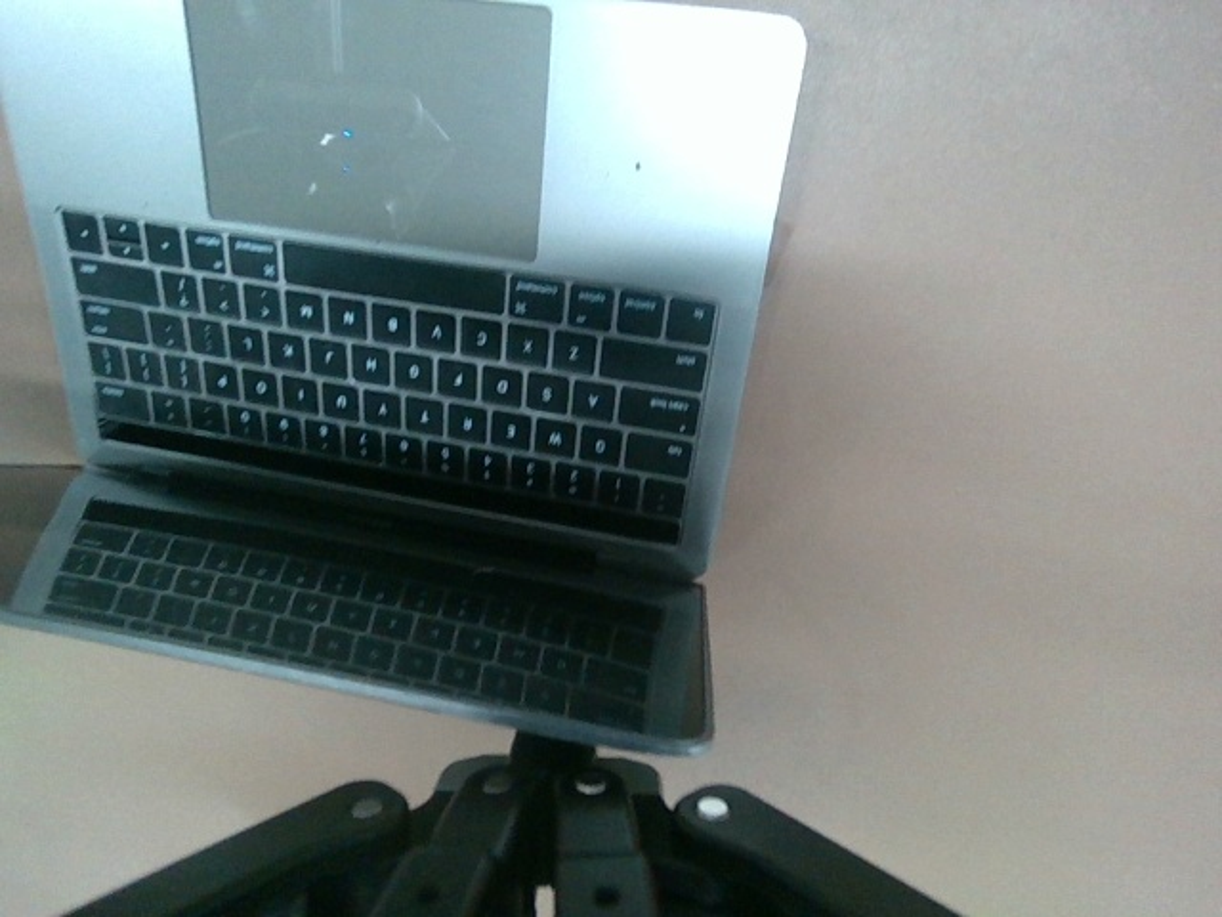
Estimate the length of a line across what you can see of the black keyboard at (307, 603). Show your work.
Real size ~ 21.2 cm
Edges: (65, 557), (651, 669)
Apparent size = sqrt((651 - 65)**2 + (669 - 557)**2) = 597 px
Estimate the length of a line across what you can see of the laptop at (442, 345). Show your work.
Real size ~ 29.9 cm
Edges: (46, 291), (742, 387)
Apparent size = sqrt((742 - 46)**2 + (387 - 291)**2) = 703 px
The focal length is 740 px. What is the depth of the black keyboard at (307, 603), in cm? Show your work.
Distance from the camera = focal length * real size / apparent size = 740 * 21.2 / 597 = 26.3 cm
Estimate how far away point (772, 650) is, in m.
0.335
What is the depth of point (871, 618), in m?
0.320
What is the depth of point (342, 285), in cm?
29.1
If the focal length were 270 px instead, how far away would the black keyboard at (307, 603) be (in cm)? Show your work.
Distance from the camera = focal length * real size / apparent size = 270 * 21.2 / 597 = 9.6 cm
